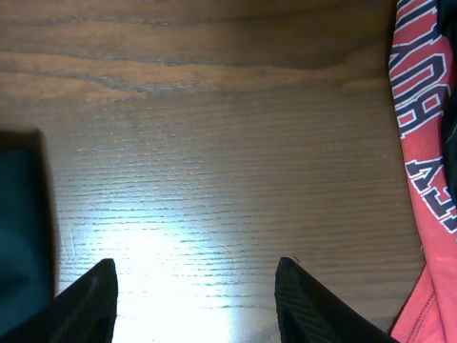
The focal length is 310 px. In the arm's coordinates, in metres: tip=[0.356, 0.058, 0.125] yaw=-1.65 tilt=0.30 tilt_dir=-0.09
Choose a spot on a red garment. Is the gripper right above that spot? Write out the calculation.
Red garment: pixel (433, 320)
Where the gripper would land: (195, 193)
Gap right in the image ≈ 0.190 m
Gap up in the image ≈ -0.101 m
Image right, in the arm's axes = (cos(yaw), sin(yaw)) = (cos(-1.65), sin(-1.65)) = (-0.079, -0.997)
Image up, in the arm's axes = (-sin(yaw), cos(yaw)) = (0.997, -0.079)
Move = gap right × image right + gap up × image up = 0.190 × (-0.079, -0.997) + (-0.101) × (0.997, -0.079) = (-0.116, -0.181) m
New position = tip + move = (0.356, 0.058) + (-0.116, -0.181) = (0.240, -0.123) m
Distance to move = √((-0.116)² + (-0.181)²) = 0.215 m
Lined up (within 0.02 m)? 0.215 ≥ 0.02, so no
